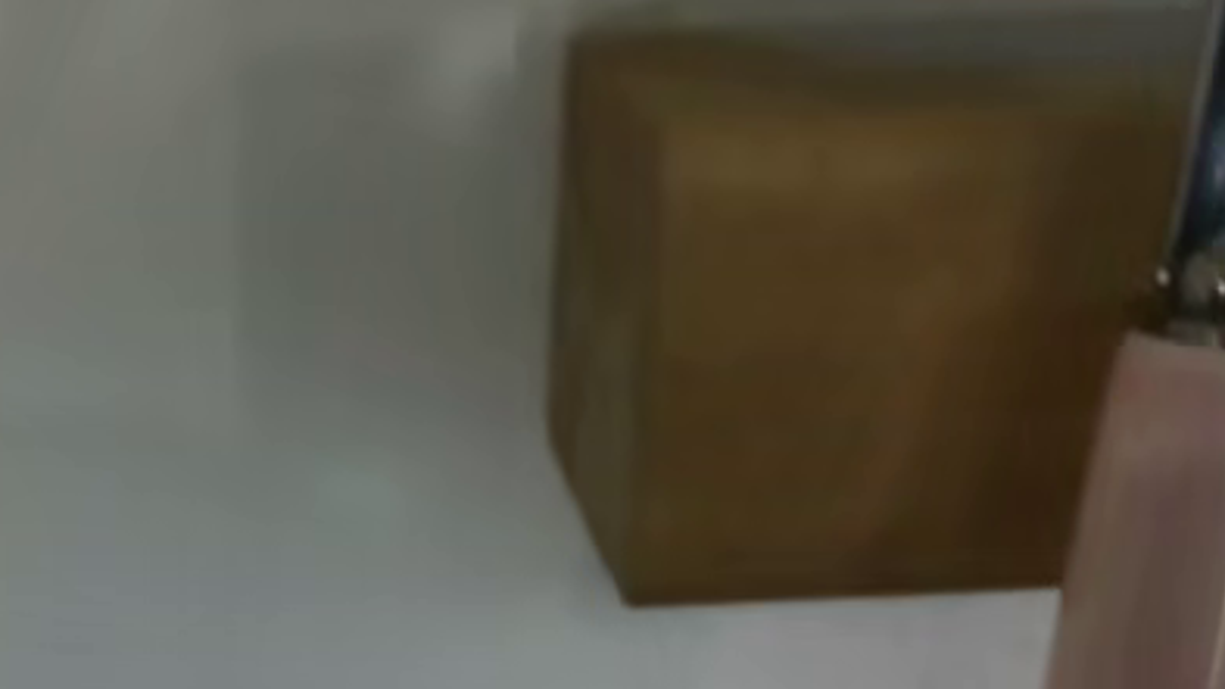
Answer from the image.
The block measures 4.1 cm across.
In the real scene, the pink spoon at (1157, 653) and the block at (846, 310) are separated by 2.6 cm, point to point.
